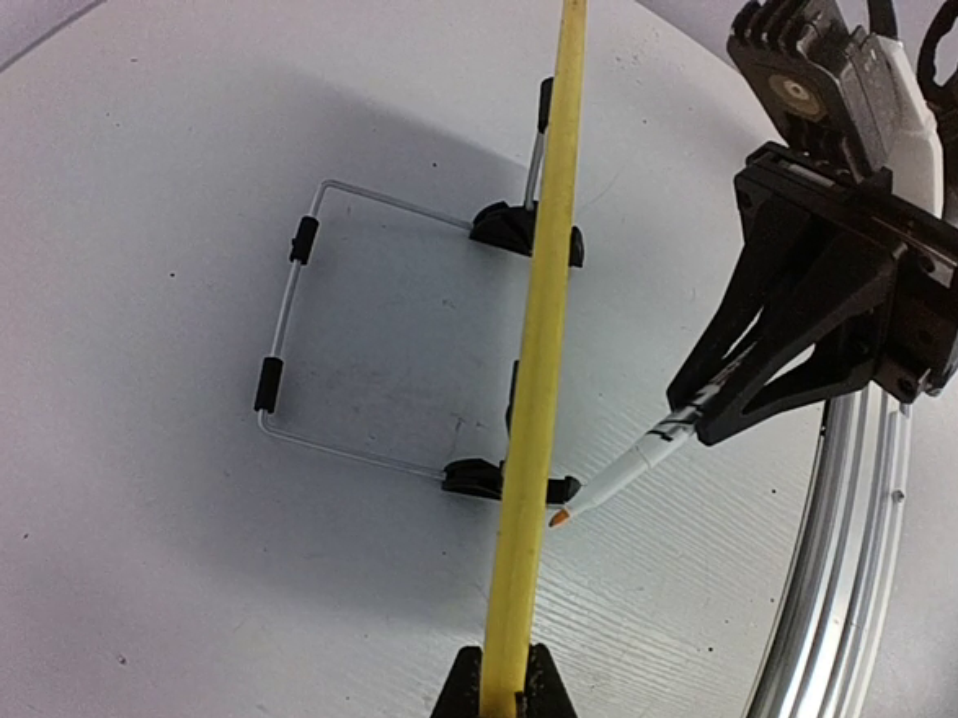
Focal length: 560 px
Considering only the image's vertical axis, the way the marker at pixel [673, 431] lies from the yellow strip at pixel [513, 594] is up.
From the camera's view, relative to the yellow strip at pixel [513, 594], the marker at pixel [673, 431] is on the right.
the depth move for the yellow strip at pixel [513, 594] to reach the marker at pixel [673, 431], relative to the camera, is farther
